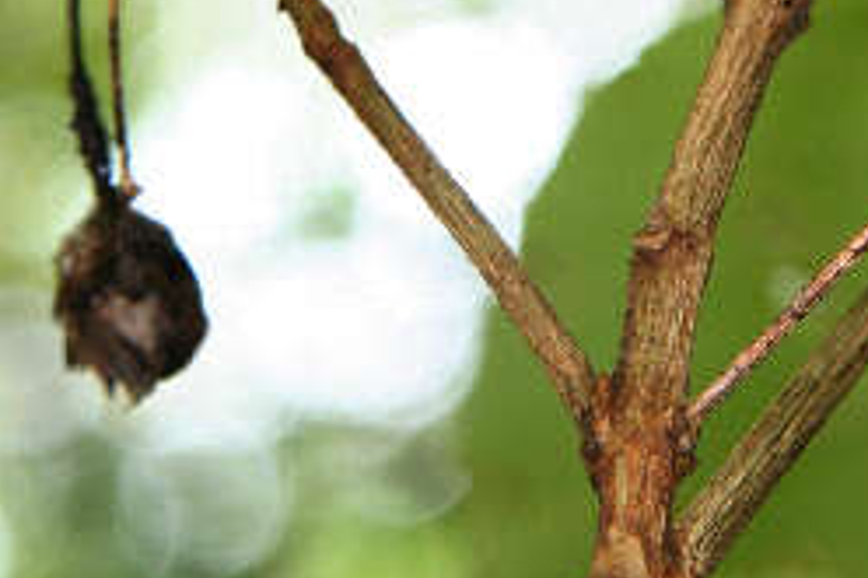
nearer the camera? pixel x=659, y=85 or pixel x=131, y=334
Pixel x=131, y=334
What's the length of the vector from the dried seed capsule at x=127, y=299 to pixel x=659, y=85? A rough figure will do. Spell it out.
One hundred twenty-seven millimetres
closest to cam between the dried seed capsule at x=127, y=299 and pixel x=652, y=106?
The dried seed capsule at x=127, y=299
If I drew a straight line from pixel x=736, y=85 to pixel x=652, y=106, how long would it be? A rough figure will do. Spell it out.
One hundred forty-one millimetres
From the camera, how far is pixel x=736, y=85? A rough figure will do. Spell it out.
One hundred sixty-eight millimetres
